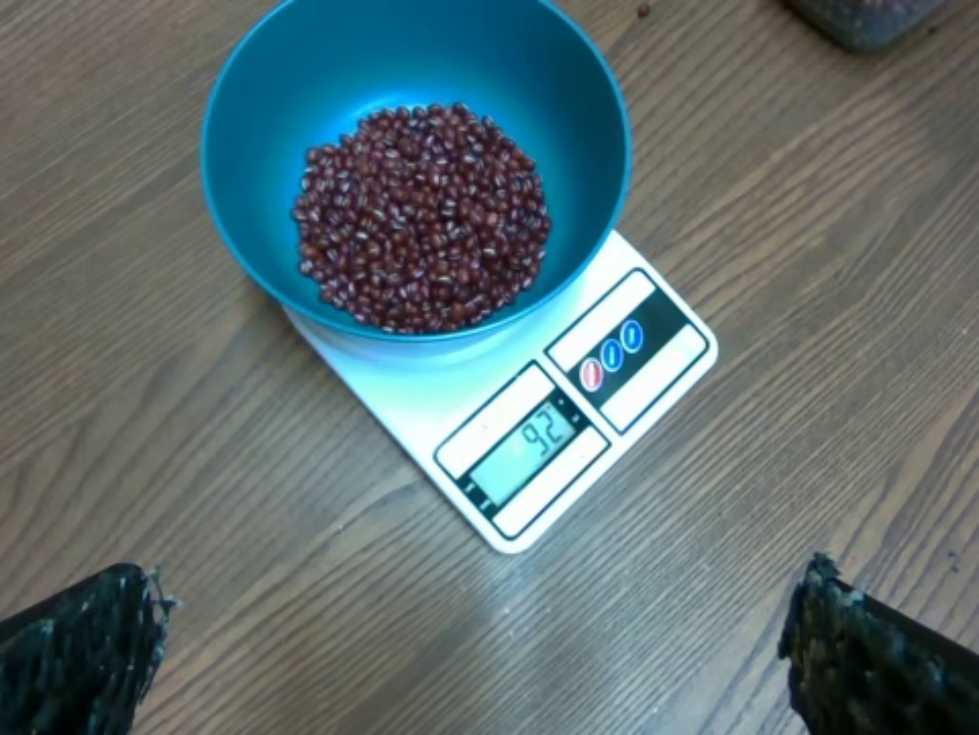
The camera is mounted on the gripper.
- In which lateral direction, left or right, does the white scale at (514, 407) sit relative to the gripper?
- Right
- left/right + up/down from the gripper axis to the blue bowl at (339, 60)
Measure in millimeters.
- 64 millimeters left / 66 millimeters up
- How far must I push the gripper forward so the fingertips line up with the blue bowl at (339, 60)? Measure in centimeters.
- 26.1 centimeters
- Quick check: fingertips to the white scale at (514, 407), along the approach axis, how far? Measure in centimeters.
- 20.2 centimeters
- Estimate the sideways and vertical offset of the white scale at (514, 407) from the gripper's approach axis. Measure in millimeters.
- 16 millimeters right / 81 millimeters down
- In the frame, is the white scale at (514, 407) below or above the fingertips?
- Above
